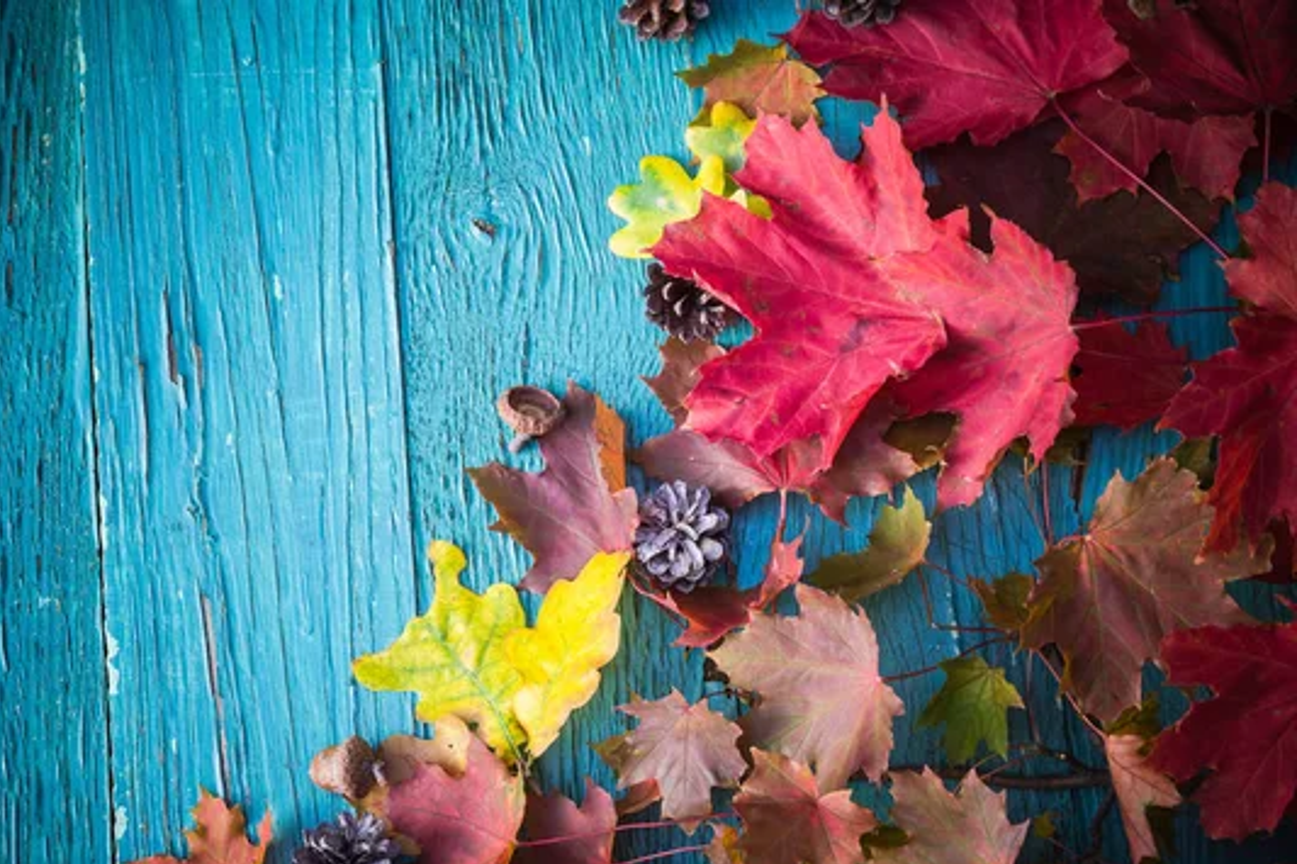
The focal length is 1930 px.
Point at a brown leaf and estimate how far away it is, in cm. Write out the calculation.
Location: (1132, 585)
Edges: (1064, 682), (1198, 487)
Size in pixels = sqrt((1198 - 1064)^2 + (682 - 487)^2) = 237 px
True size ≈ 7.0 cm
Distance from the camera = focal length * true size / size in pixels = 1930 * 7.0 / 237 = 57.0 cm
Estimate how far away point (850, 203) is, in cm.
57.5
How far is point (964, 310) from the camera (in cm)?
55.9
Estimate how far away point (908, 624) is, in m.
0.634
